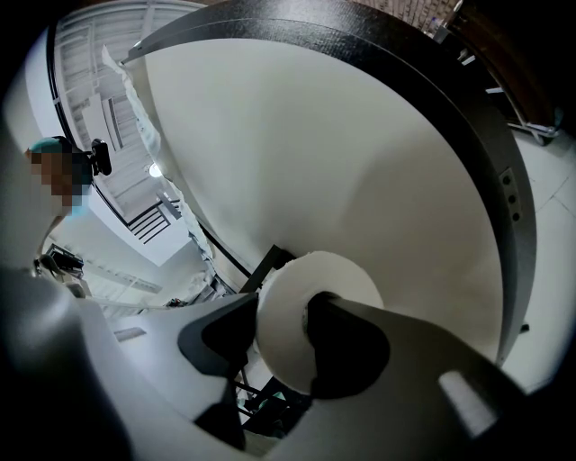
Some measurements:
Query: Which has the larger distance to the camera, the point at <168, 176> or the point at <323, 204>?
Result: The point at <168, 176>.
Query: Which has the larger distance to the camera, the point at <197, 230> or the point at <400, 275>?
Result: The point at <197, 230>.
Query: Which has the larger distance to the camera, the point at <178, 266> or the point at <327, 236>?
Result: The point at <178, 266>.
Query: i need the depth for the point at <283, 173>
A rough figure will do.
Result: 10 cm.
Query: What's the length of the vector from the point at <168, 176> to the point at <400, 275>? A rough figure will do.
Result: 53 cm.
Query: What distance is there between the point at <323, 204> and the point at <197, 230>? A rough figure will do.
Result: 98 cm.
